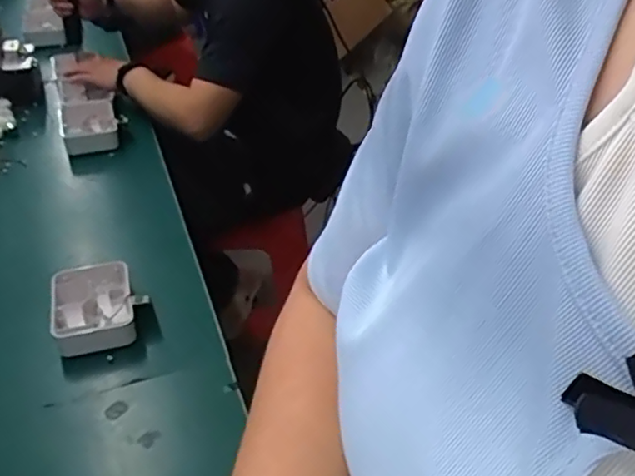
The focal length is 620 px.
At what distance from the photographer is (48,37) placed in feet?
4.536

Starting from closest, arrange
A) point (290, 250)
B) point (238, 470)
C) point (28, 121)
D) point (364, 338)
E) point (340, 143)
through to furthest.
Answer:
point (364, 338) < point (238, 470) < point (28, 121) < point (340, 143) < point (290, 250)

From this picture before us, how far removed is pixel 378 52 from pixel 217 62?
1.807 metres

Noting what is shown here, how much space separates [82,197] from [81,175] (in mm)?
51

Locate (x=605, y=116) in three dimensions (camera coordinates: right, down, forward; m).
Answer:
(0.091, -0.038, 0.196)

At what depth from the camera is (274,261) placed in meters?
1.504

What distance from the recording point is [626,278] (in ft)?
0.608

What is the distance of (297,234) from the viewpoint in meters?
1.539

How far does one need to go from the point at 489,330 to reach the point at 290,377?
0.592 feet

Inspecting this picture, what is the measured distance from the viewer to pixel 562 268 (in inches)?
7.80

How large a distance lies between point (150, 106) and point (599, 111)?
1.089 meters

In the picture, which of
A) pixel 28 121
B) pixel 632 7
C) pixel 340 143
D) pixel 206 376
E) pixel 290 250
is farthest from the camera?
pixel 290 250

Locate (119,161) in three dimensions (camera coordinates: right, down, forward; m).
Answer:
(-0.361, -0.141, 1.134)

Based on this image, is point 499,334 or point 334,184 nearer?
point 499,334

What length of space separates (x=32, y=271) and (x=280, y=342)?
65.7cm

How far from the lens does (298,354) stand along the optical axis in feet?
1.254

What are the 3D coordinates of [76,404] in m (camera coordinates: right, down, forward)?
(-0.287, 0.198, 0.740)

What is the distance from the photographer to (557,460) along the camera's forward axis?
186 millimetres

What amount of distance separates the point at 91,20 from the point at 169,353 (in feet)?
2.691

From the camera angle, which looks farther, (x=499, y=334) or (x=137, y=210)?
(x=137, y=210)

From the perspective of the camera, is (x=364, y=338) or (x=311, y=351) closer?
(x=364, y=338)

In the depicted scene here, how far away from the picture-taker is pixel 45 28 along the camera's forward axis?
1398 millimetres

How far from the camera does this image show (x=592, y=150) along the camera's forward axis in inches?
7.87
